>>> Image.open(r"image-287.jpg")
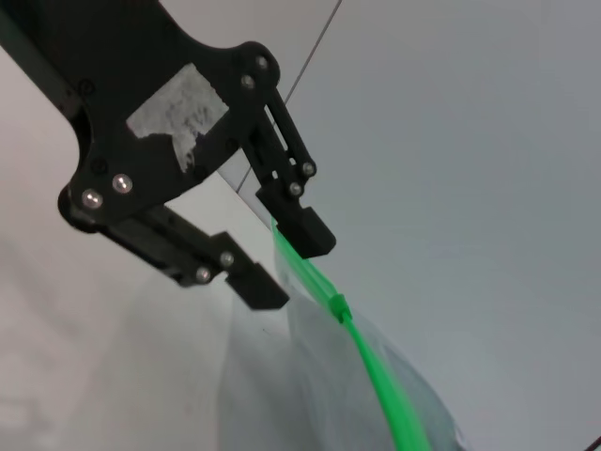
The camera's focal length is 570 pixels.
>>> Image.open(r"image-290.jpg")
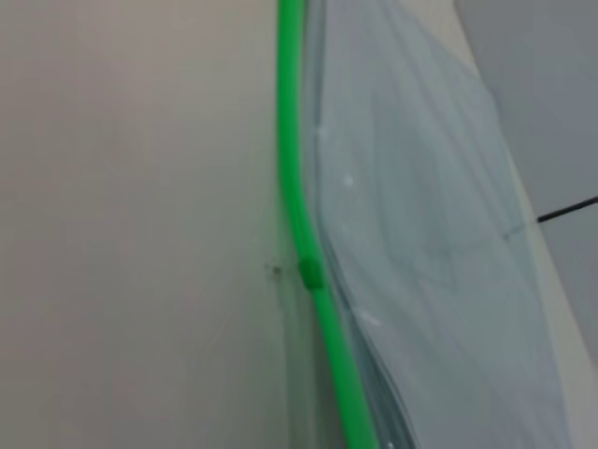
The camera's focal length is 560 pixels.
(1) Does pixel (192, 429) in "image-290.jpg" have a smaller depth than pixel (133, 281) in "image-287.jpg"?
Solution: yes
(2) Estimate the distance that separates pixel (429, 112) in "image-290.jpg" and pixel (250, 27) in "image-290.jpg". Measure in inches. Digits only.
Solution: 6.0
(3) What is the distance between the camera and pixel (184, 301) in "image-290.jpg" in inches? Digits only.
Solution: 6.4
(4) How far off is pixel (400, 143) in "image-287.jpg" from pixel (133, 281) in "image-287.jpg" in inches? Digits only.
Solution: 10.1
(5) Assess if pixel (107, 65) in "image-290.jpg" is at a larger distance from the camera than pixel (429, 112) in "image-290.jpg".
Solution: no
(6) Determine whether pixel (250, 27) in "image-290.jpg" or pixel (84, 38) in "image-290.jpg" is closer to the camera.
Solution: pixel (84, 38) in "image-290.jpg"
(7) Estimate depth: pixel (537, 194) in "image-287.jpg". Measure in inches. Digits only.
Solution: 16.6
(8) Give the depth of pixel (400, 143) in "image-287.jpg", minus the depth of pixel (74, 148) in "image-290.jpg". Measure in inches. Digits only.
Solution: 13.5
